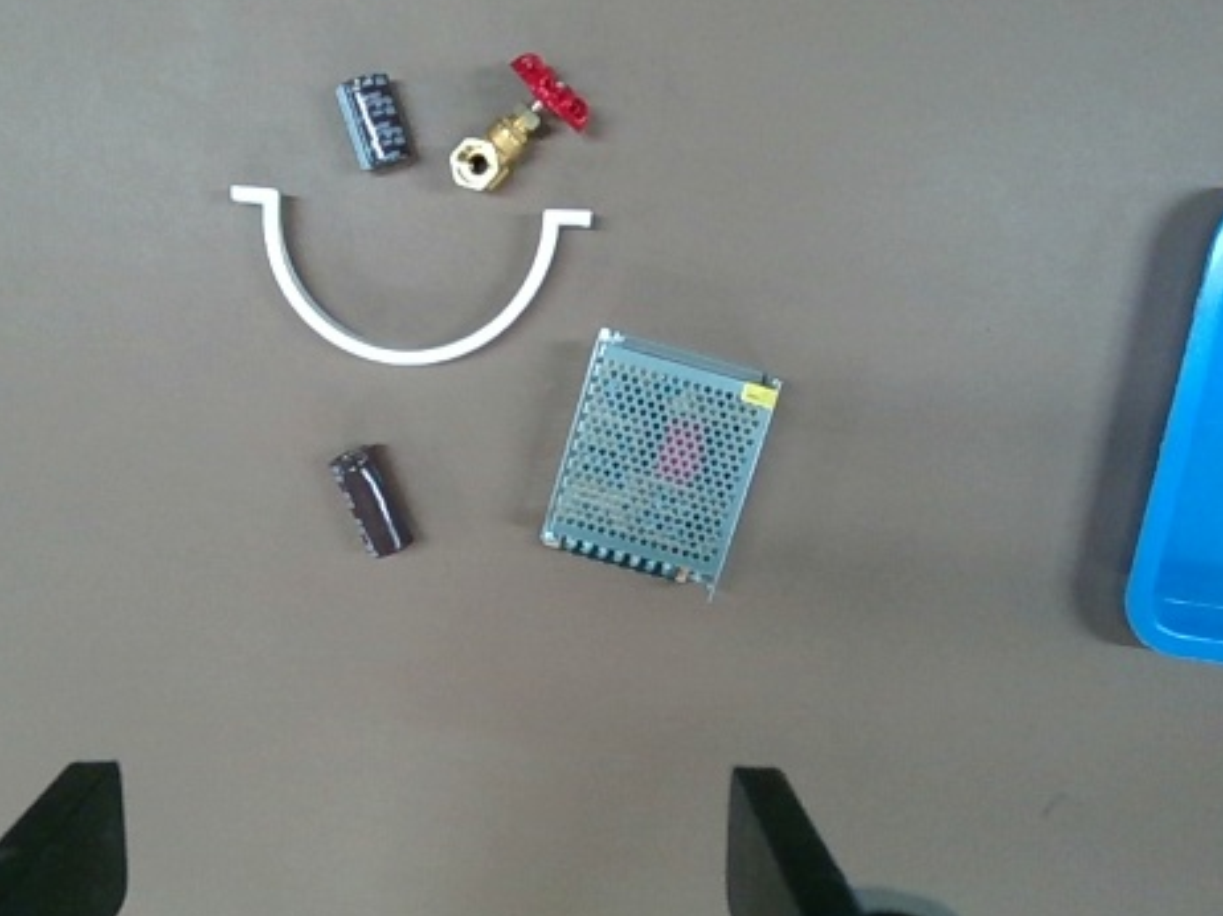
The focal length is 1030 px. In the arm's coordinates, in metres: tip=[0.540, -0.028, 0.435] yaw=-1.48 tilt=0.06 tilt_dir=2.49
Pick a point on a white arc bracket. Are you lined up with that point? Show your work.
White arc bracket: pixel (562, 218)
Where the gripper would land: (505, 440)
Offset right in the picture ~ 0.033 m
Offset up in the picture ~ 0.124 m
Picture right, in the arm's axes = (cos(yaw), sin(yaw)) = (cos(-1.48), sin(-1.48)) = (0.091, -0.996)
Picture up, in the arm's axes = (-sin(yaw), cos(yaw)) = (0.996, 0.091)
Move = offset right * picture right + offset up * picture up = 0.033 * (0.091, -0.996) + 0.124 * (0.996, 0.091) = (0.127, -0.022) m
Target = tip + move = (0.540, -0.028) + (0.127, -0.022) = (0.667, -0.050) m
Distance to move = sqrt(0.127**2 + (-0.022)**2) = 0.129 m
Lined up (within 0.02 m)? 0.129 >= 0.02, so no
